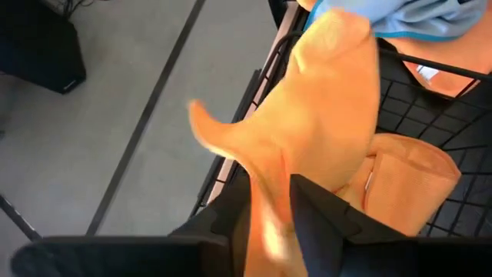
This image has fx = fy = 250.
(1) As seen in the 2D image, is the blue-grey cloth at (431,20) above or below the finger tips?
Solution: In the 2D image, the blue-grey cloth at (431,20) is above the finger tips.
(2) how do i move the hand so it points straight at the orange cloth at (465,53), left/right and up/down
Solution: 23.7 centimeters to the right and 5.3 centimeters up, then it's aligned.
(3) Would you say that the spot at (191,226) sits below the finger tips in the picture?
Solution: Yes.
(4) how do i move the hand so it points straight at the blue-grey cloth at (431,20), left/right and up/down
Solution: 19.5 centimeters to the right and 8.8 centimeters up, then it's aligned.
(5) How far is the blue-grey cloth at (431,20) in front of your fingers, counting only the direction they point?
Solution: Around 21.0 centimeters forward.
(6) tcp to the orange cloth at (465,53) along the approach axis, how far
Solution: Still 20.4 centimeters.
